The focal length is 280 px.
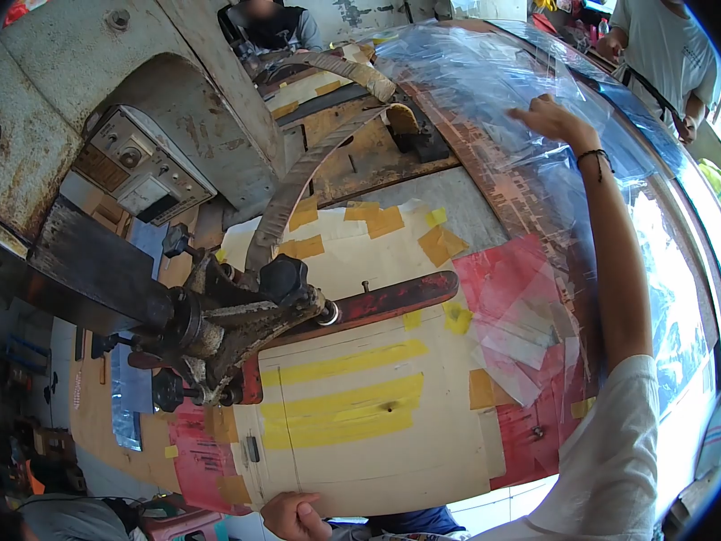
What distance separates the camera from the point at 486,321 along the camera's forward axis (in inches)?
11.47

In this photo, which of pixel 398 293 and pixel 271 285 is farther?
pixel 398 293

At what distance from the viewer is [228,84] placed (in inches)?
11.39

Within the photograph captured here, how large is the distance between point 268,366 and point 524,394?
31.5 cm

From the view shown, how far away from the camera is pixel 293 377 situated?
317mm

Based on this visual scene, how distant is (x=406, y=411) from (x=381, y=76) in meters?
0.544

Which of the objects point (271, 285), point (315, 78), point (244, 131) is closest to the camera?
point (271, 285)

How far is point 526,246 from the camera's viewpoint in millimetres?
306

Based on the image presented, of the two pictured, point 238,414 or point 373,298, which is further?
point 238,414

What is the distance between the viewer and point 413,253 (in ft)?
1.140

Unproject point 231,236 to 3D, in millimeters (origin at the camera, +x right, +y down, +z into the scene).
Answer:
(-224, -58, 442)

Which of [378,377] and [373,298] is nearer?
[373,298]

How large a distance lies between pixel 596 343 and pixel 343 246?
1.174 feet

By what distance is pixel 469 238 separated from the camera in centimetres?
34.0

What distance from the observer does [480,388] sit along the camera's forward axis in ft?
0.866

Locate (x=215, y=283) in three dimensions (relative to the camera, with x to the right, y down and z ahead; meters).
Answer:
(-0.144, 0.013, 0.250)

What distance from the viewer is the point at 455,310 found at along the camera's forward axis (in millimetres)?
308

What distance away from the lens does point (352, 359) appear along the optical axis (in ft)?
1.023

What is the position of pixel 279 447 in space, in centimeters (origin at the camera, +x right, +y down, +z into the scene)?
(-9.8, 22.1, 28.2)

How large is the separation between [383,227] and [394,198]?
57 mm

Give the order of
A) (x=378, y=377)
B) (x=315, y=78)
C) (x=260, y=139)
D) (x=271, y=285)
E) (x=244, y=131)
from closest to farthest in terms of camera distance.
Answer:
(x=271, y=285), (x=378, y=377), (x=244, y=131), (x=260, y=139), (x=315, y=78)

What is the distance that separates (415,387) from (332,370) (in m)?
0.099

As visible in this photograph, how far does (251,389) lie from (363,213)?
27.0 centimetres
